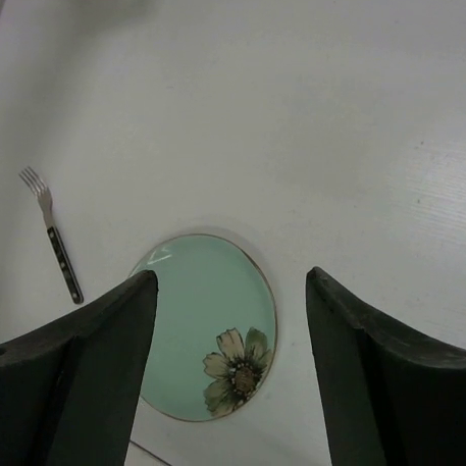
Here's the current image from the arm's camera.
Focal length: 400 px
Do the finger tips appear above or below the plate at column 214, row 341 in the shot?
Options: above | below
above

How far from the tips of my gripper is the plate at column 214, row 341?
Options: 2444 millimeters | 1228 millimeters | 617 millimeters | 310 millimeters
310 millimeters

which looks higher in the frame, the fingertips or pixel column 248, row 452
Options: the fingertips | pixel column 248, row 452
the fingertips

